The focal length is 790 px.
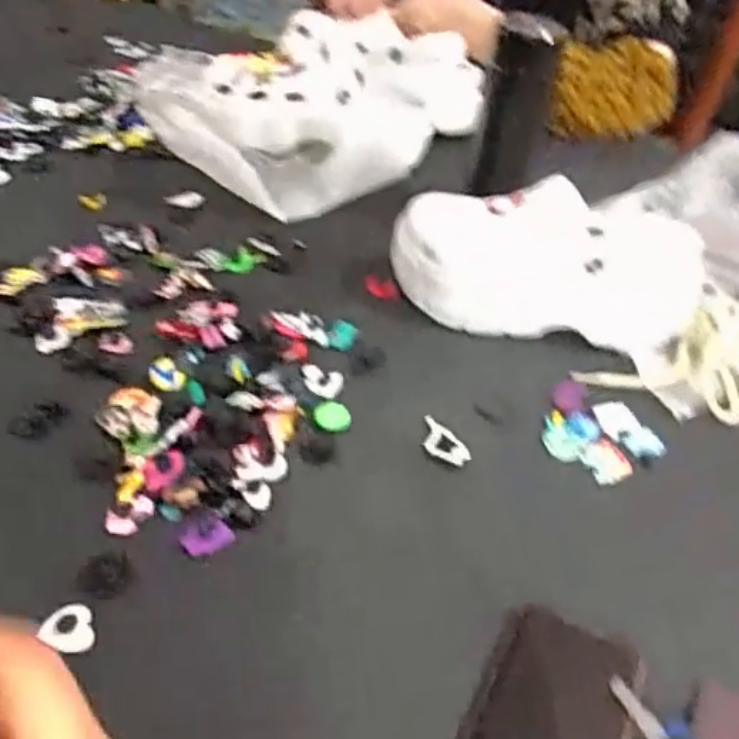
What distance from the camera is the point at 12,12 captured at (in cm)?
117.0

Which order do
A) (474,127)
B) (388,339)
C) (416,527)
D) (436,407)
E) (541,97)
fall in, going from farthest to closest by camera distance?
(474,127) > (541,97) > (388,339) > (436,407) > (416,527)

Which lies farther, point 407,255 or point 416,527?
point 407,255

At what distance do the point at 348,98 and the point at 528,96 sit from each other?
7.45 inches

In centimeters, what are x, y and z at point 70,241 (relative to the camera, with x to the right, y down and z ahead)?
(-27.0, -11.5, 71.2)

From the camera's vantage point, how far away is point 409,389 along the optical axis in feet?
1.975

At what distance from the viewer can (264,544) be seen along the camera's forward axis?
0.496 meters

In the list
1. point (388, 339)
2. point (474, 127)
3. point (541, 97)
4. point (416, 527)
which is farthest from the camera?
point (474, 127)

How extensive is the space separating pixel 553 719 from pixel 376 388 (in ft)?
0.881

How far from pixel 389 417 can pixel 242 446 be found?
0.362 ft

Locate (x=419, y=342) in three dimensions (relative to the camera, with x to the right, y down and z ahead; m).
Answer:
(0.041, -0.022, 0.650)

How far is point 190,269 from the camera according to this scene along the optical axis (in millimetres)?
696

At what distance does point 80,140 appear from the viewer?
87.1 centimetres

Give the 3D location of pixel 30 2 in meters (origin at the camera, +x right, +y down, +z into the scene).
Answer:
(-0.540, -0.584, 1.262)

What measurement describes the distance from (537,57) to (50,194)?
1.619 feet

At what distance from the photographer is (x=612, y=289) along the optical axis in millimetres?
628

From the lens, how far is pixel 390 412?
58.1cm

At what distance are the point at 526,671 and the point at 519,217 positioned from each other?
1.164 ft

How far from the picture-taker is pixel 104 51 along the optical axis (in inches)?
43.11

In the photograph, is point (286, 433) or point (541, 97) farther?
point (541, 97)

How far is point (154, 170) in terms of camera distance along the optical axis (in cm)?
83.3

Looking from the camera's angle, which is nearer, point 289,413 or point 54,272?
point 289,413

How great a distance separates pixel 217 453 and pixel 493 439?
7.77 inches
